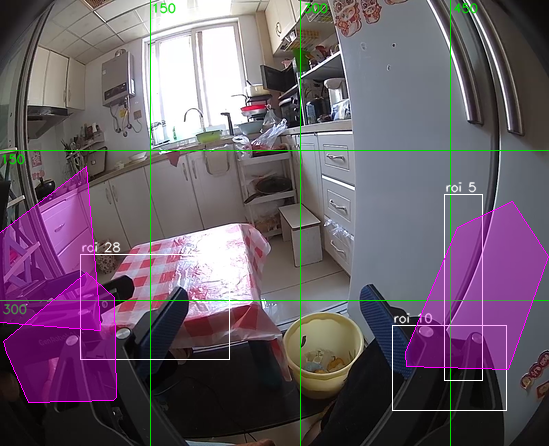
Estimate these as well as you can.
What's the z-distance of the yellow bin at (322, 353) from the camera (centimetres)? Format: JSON {"value_cm": 59.3}
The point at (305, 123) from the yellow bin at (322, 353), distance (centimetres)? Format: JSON {"value_cm": 146.1}
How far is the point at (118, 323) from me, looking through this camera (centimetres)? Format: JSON {"value_cm": 36.9}
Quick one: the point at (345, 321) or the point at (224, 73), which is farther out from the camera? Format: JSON {"value": "point at (224, 73)"}
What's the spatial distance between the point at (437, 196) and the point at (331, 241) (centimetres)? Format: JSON {"value_cm": 80.7}
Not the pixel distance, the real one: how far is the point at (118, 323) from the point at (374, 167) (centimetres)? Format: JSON {"value_cm": 71.8}
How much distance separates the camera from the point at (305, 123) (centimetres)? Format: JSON {"value_cm": 142.1}
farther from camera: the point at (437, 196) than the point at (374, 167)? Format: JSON {"value": false}
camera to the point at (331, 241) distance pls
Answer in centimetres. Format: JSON {"value_cm": 107.8}
